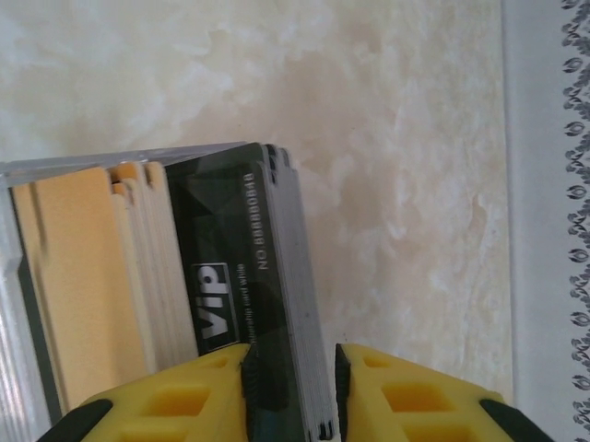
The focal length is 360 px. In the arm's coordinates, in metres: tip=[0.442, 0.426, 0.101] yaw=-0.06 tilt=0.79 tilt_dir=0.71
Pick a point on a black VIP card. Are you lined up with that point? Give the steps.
Black VIP card: pixel (230, 276)
Where the gripper would land, going straight down: (278, 353)
Gap right in the image ≈ -0.008 m
Gap up in the image ≈ 0.022 m
Image right, in the arm's axes = (cos(yaw), sin(yaw)) = (cos(-0.06), sin(-0.06)) = (0.998, -0.060)
Image up, in the arm's axes = (-sin(yaw), cos(yaw)) = (0.060, 0.998)
Move = gap right * image right + gap up * image up = -0.008 * (0.998, -0.060) + 0.022 * (0.060, 0.998) = (-0.007, 0.022) m
Target = tip + move = (0.442, 0.426) + (-0.007, 0.022) = (0.435, 0.448) m
Length of the move = sqrt((-0.007)^2 + 0.022^2) = 0.023 m
Lined up (within 0.02 m)? 0.023 >= 0.02, so no
